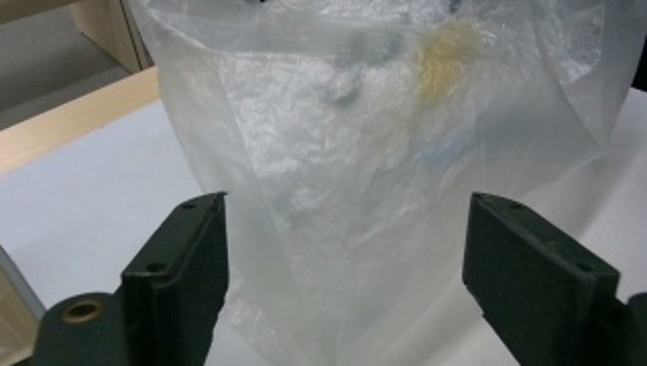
### Report the depth value at the point at x=247, y=151. Report lengths in mm. Return JSON.
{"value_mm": 186}

### Depth-wise, the point at x=385, y=173 or the point at x=643, y=245: which comes first? Return JSON.
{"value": "point at x=385, y=173"}

### How far is it from the point at x=473, y=344 over to the point at x=643, y=245 in mm? Return JSON.
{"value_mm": 152}

### Camera distance of the point at x=116, y=332 in mm? Return JSON.
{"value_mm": 61}

### How far from the camera would you say the point at x=473, y=344 is in mm? Return JSON.
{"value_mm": 255}

### Is the point at x=355, y=247 more than 100 mm from where the picture was taken? Return JSON.
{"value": true}

